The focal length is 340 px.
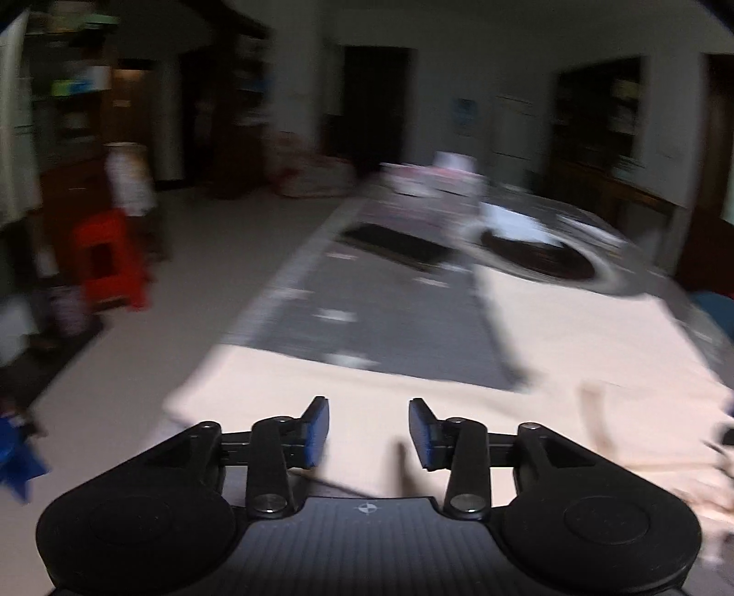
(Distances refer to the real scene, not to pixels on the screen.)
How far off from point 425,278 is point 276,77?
4286 millimetres

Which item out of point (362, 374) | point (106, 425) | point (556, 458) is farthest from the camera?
point (106, 425)

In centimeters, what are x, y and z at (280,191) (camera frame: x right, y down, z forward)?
(-95.3, -140.3, 338.3)

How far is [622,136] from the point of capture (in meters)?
2.32

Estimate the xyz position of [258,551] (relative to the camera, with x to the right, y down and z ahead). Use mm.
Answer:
(-19, 39, 47)

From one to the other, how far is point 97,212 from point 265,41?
3.17m

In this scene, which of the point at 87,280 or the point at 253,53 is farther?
the point at 253,53

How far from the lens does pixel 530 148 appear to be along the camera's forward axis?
12.431ft

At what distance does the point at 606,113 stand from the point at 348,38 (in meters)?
3.48

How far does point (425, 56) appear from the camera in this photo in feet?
11.81

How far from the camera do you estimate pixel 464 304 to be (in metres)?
0.35

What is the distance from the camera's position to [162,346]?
1.29 metres

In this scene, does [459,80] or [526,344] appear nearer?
[526,344]

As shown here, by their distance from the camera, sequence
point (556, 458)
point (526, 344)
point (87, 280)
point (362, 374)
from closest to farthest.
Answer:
point (556, 458)
point (362, 374)
point (526, 344)
point (87, 280)

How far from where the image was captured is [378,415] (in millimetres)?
212

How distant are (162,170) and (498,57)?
16.288ft

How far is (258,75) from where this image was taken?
3.11 meters

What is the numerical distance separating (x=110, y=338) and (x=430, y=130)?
4.53m

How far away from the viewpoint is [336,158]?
360.9cm

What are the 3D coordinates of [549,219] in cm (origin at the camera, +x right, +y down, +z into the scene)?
(44.4, -25.4, 73.0)

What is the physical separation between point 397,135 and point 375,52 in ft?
4.34

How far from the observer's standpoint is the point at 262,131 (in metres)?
3.48

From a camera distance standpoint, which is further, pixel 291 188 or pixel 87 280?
pixel 291 188
